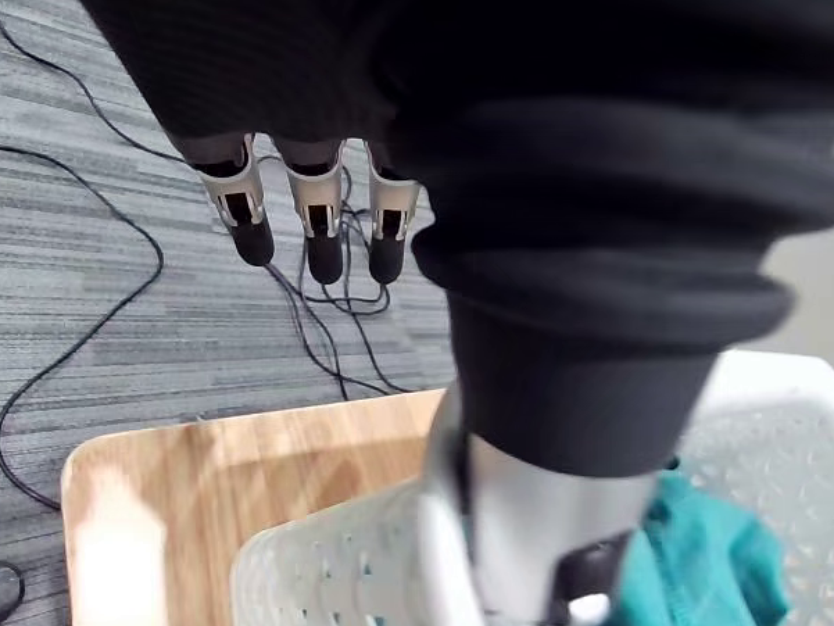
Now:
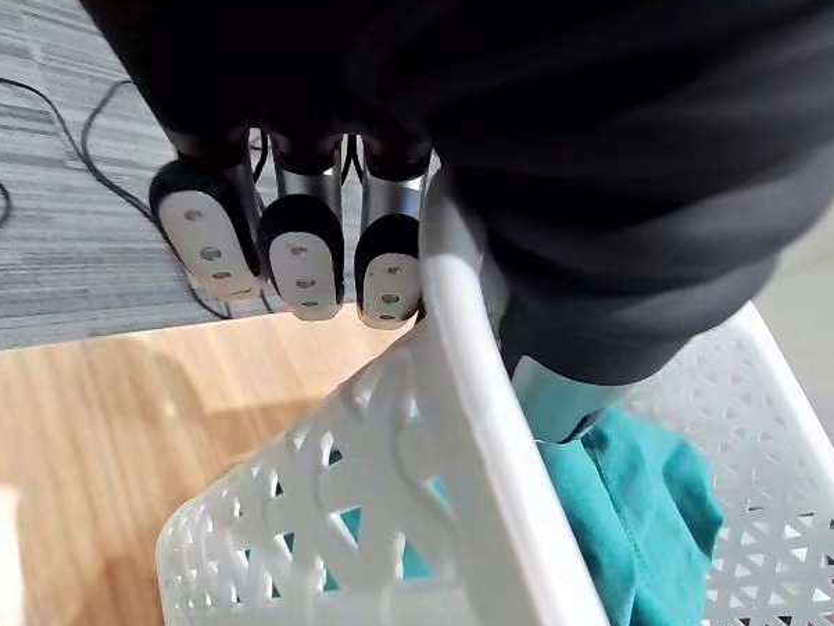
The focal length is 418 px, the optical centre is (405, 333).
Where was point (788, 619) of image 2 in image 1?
out of view
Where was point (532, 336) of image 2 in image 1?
on the gripper
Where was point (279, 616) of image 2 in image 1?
out of view
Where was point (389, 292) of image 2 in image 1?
moved
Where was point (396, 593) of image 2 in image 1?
out of view
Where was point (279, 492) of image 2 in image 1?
on the gripper
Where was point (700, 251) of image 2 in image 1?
on the gripper
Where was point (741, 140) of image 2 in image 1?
on the gripper
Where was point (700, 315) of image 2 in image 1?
on the gripper
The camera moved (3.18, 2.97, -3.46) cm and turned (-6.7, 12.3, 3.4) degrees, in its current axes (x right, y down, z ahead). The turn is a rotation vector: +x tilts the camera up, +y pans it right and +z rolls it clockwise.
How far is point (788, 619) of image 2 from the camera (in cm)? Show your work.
Match in image 1: out of view, so can't triangulate
Depth by eye ≈ 18.8 cm
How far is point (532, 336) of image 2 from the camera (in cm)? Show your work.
Match in image 1: it moves with the camera, so can't triangulate
Depth by eye ≈ 7.4 cm
